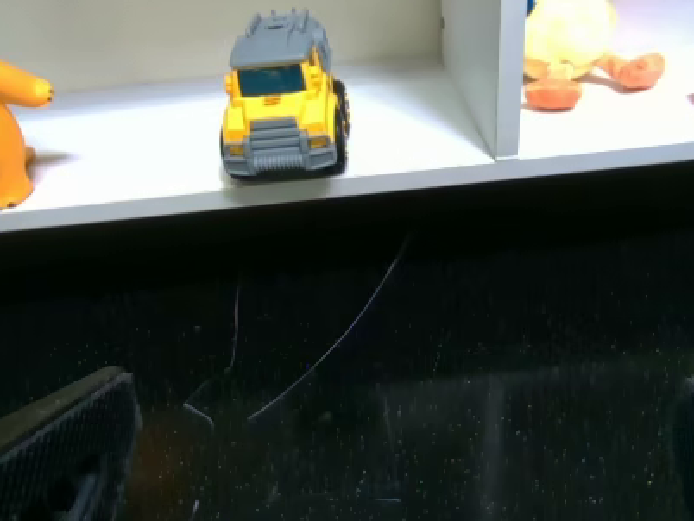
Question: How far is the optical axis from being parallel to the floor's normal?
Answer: 52°.

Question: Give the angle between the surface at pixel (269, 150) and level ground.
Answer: 79°.

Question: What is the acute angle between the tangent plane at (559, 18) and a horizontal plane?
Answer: 62°.

